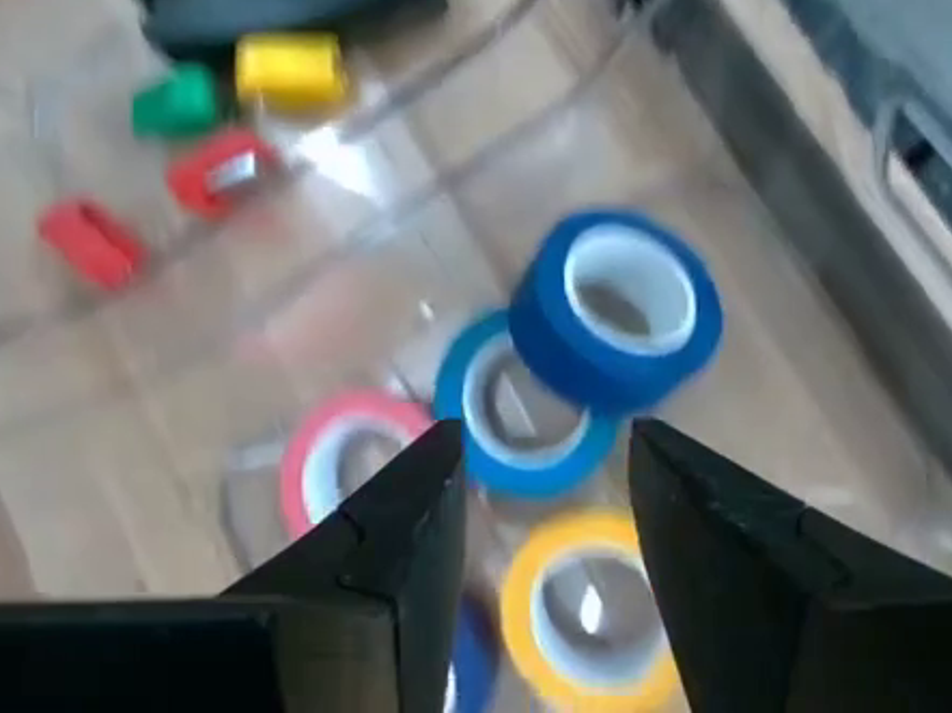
Question: How far should the hand move laterally to line up with the blue tape roll at (614, 371)?
A. 2.4 cm to the right
B. 2.4 cm to the left
Answer: A

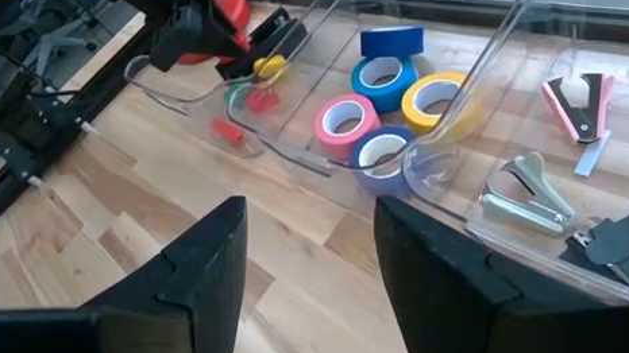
Question: How far should the hand move laterally to line up with the metal staple remover at (547, 213)?
A. 17.3 cm to the right
B. 17.3 cm to the left
Answer: A

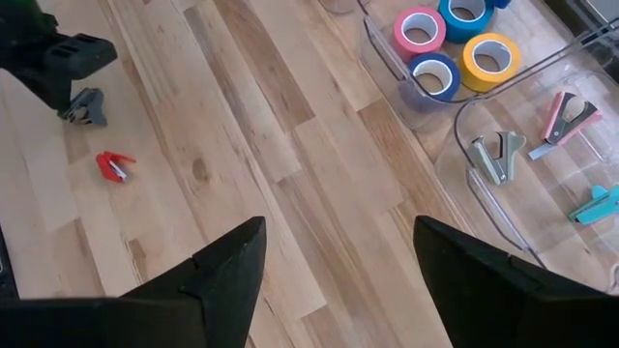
Question: How far should the hand move laterally to line up with the teal staple remover at (601, 208)?
A. 27.0 cm to the right
B. 27.0 cm to the left
Answer: A

